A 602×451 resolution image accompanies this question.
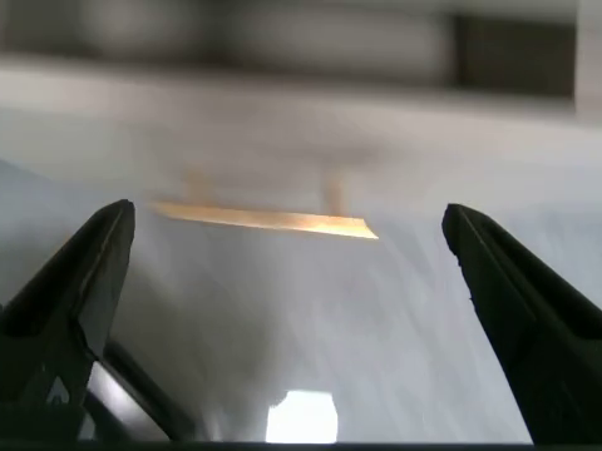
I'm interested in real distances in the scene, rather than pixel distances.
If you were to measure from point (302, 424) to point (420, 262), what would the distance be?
317 mm

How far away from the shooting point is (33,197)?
63.0 cm

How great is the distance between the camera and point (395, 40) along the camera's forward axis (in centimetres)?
32.4

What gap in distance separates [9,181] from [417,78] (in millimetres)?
647

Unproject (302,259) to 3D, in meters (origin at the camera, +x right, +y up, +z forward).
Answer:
(0.002, -0.054, 0.651)

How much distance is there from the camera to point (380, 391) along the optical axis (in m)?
0.64

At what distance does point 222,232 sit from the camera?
25.47 inches

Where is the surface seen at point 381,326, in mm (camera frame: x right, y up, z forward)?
(124, -157, 653)

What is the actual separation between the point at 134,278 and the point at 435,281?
0.48 metres

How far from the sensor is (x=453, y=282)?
2.207 feet

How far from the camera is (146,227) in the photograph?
63.7 cm

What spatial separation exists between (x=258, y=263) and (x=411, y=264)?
24.1cm

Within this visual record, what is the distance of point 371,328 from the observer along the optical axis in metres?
0.65

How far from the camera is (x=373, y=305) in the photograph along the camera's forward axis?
655 mm

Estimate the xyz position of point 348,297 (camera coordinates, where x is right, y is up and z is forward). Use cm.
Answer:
(7.2, -11.3, 65.2)

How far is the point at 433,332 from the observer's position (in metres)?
0.66

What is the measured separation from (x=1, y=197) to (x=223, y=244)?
0.38 metres

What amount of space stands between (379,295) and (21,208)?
0.59 metres
